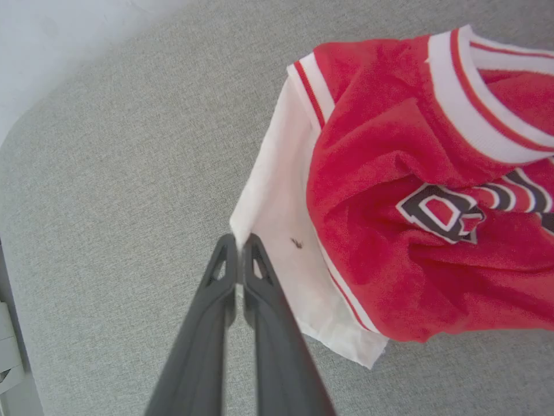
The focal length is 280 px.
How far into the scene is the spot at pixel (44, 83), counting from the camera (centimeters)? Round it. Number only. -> 33
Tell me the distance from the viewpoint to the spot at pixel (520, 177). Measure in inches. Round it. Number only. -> 5
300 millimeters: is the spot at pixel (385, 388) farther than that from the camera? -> No.
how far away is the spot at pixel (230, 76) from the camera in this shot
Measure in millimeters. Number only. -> 204
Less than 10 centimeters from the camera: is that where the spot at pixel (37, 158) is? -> No.
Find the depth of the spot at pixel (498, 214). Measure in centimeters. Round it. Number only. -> 15
